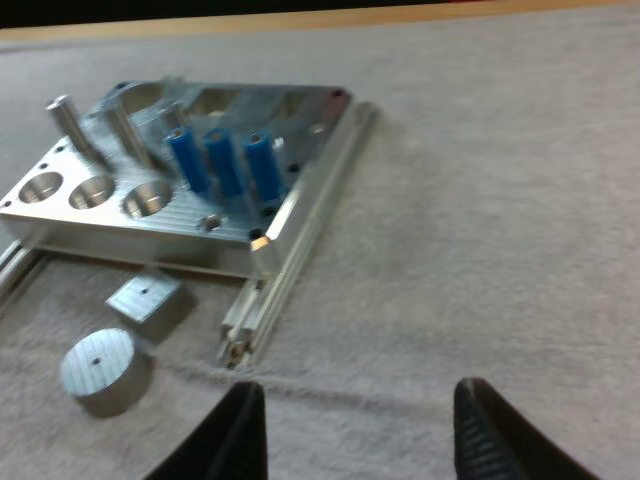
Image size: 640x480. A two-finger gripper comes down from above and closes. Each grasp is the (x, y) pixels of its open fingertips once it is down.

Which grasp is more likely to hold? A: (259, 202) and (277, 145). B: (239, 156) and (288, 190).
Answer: A

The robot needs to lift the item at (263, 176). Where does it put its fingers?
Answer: [[253, 189], [279, 157]]

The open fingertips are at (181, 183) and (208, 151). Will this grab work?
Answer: Yes

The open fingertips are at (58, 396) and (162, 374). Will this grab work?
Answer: Yes

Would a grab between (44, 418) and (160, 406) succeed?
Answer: No

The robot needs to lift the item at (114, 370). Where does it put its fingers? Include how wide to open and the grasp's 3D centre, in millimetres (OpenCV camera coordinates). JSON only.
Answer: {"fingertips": [[52, 385], [172, 371]], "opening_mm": 86, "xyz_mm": [-145, 87, 412]}

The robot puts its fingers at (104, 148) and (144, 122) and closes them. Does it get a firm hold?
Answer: Yes

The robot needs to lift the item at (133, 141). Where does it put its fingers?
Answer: [[106, 147], [151, 127]]

